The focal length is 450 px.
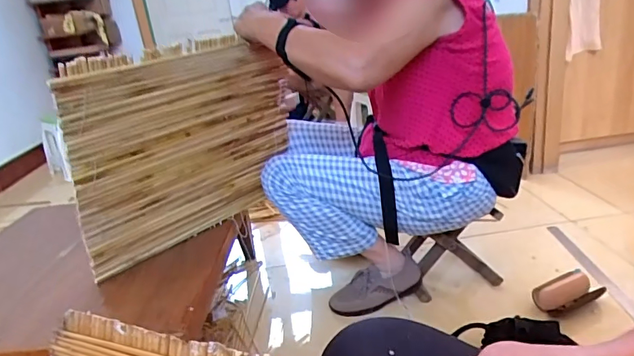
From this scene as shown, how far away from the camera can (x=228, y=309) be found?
1.134 m

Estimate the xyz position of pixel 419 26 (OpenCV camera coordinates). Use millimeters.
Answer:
(206, -303, 905)

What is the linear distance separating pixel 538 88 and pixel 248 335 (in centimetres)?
132.9

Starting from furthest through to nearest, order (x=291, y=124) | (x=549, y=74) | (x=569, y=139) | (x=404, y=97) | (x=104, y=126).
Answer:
1. (x=569, y=139)
2. (x=549, y=74)
3. (x=291, y=124)
4. (x=404, y=97)
5. (x=104, y=126)

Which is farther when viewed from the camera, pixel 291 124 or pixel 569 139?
pixel 569 139

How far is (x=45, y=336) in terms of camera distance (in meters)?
0.866

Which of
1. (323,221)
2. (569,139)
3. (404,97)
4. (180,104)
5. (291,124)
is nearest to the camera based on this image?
(180,104)

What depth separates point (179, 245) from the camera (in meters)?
1.017

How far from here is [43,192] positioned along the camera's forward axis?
2086 mm

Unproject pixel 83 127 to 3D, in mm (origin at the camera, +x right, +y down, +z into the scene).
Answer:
(-369, -80, 712)

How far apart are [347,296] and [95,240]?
56.9 centimetres

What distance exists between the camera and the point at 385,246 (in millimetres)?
1070

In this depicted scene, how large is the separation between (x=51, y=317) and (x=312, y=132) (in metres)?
0.698

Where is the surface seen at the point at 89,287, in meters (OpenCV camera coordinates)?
(-0.453, 0.219, 0.902)

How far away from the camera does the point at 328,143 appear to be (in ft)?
3.816

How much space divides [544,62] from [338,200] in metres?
1.091

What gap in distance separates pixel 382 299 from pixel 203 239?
449 mm

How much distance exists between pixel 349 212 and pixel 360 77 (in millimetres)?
370

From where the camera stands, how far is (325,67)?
0.699m

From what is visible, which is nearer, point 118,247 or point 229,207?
point 118,247

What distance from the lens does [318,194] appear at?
0.999 m

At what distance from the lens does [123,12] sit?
2.599 metres

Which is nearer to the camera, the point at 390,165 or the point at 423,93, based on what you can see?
the point at 423,93
